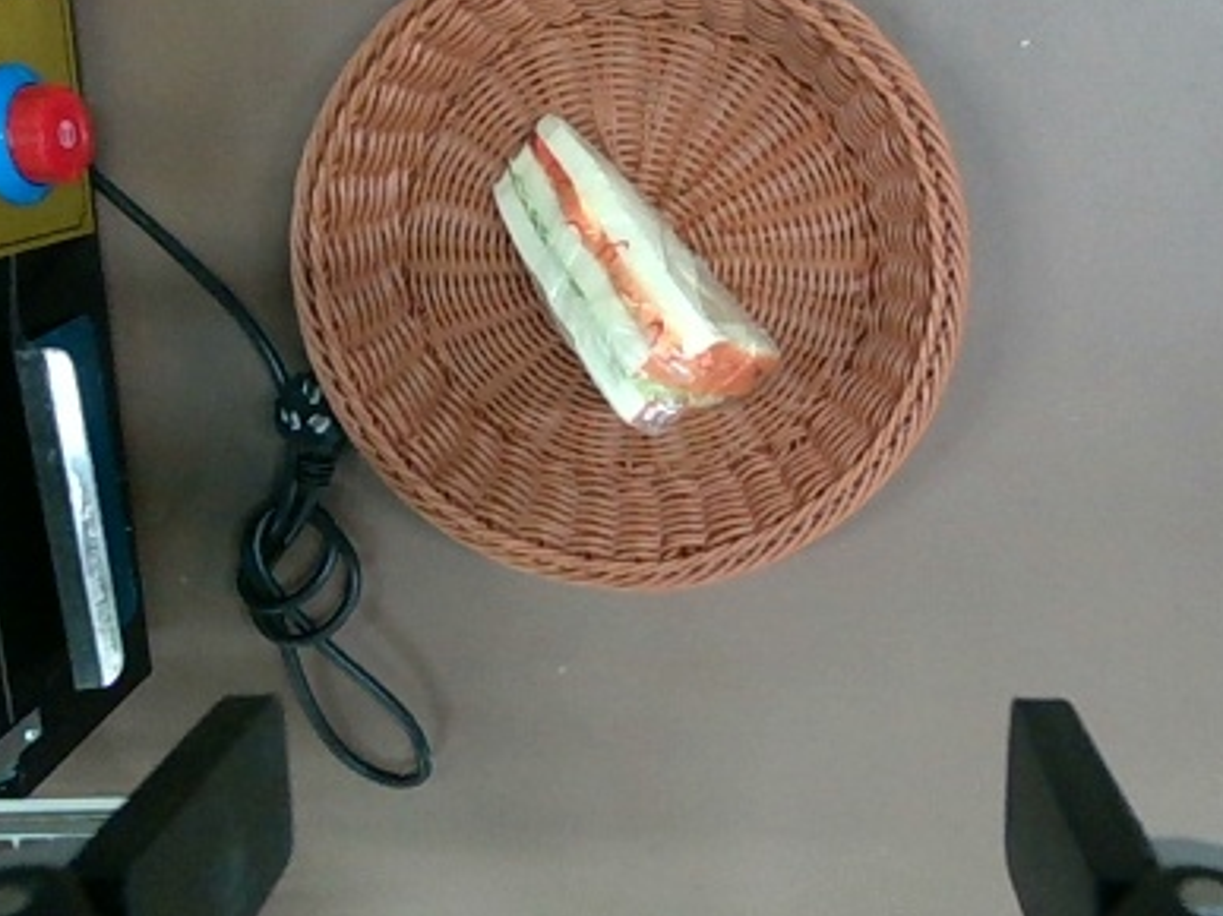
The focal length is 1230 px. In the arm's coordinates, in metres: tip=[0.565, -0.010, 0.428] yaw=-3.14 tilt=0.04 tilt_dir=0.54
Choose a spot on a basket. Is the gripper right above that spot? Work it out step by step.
Basket: at (750, 102)
Where the gripper would land: (749, 272)
Gap right in the image ~ 0.001 m
Gap up in the image ~ 0.077 m
Image right, in the arm's axes = (cos(yaw), sin(yaw)) = (cos(-3.14), sin(-3.14)) = (-1.000, -0.002)
Image up, in the arm's axes = (-sin(yaw), cos(yaw)) = (0.002, -1.000)
Move = gap right * image right + gap up * image up = 0.001 * (-1.000, -0.002) + 0.077 * (0.002, -1.000) = (-0.001, -0.077) m
Goal = tip + move = (0.565, -0.010) + (-0.001, -0.077) = (0.564, -0.087) m
Distance to move = sqrt((-0.001)**2 + (-0.077)**2) = 0.077 m
Lined up (within 0.02 m)? 0.077 >= 0.02, so no
